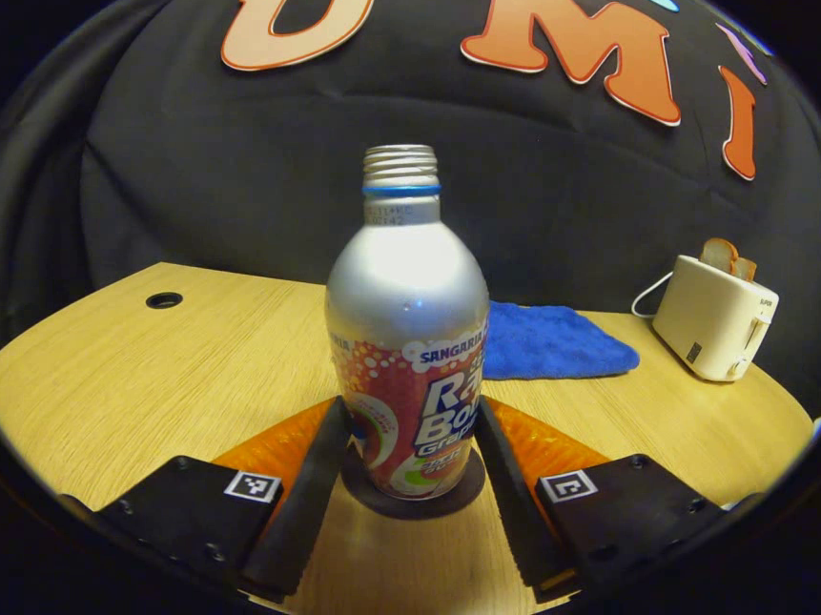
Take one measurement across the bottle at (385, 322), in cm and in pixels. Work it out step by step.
Physical span ≈ 5.3 cm
Edges: (327, 322), (486, 322)
Apparent span = 486 - 327 = 159 px
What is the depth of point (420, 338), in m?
0.088
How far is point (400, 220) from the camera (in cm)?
9.4
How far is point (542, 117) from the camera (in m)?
0.310
